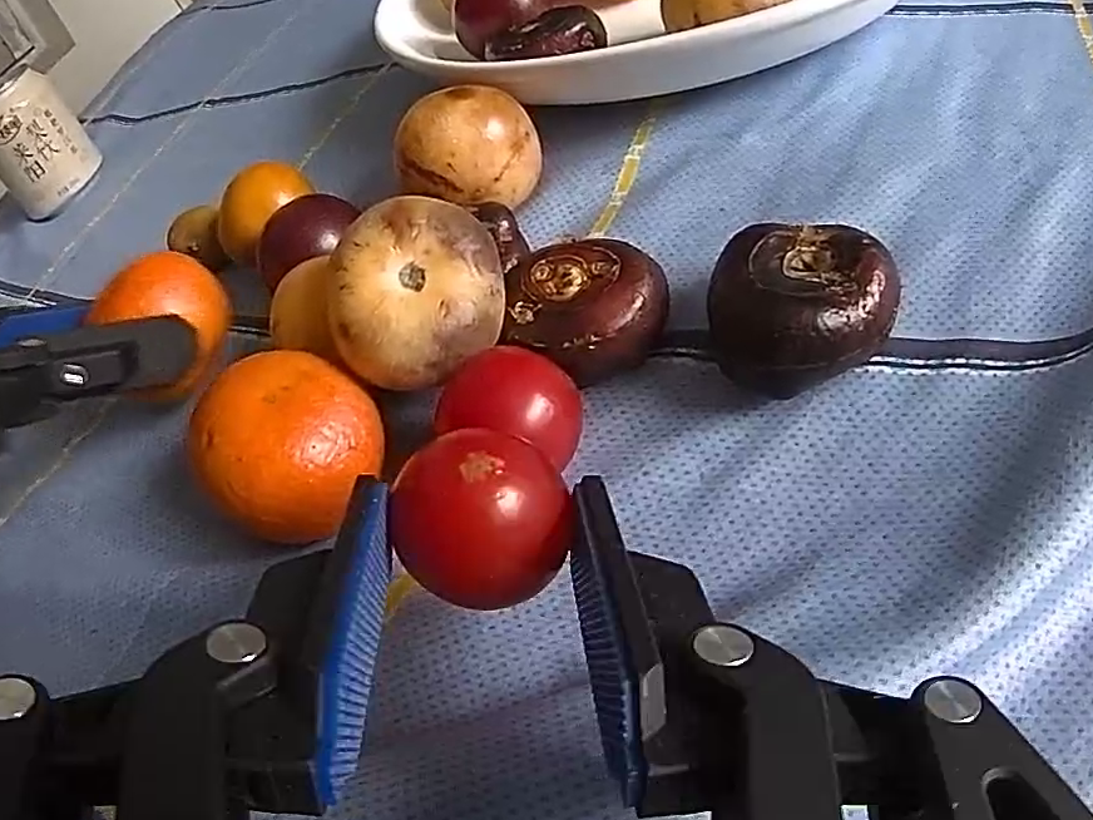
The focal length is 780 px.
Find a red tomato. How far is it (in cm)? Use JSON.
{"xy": [474, 510], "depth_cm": 11.0}
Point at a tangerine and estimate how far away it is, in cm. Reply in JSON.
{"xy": [278, 436], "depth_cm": 15.7}
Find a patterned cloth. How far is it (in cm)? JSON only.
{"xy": [1052, 177], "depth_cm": 16.4}
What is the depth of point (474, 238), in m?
0.176
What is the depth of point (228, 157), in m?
0.375
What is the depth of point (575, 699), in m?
0.122
